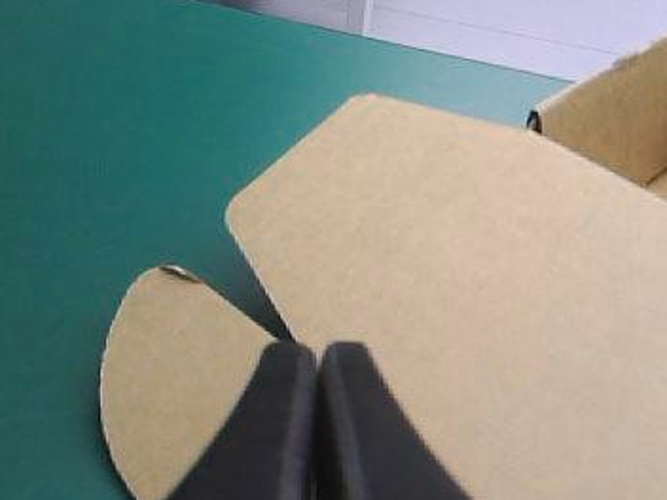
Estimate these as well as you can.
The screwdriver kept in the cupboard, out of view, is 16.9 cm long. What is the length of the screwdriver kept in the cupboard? The screwdriver is 16.9 cm long.
Give me the range from the camera to the lid near 516,321. Use millimeters. approximately 457mm
In three-dimensional space, how far apart are the lid near 516,321 and point 595,417 (millimeters)? approximately 58mm
i need the depth for point 42,315
Use millimeters. approximately 512mm
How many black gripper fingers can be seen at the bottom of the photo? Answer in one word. Two
Point 108,0: how much farther than point 595,417 (millimeters)? approximately 366mm
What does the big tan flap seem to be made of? It seems to be made of cardboard.
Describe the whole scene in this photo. An open brown cardboard box sits on a green surface, with a large flap and a smaller rounded flap spread out towards the camera. Two dark gripper fingers reach in from the bottom edge, and a pale, whitish area shows at the top.
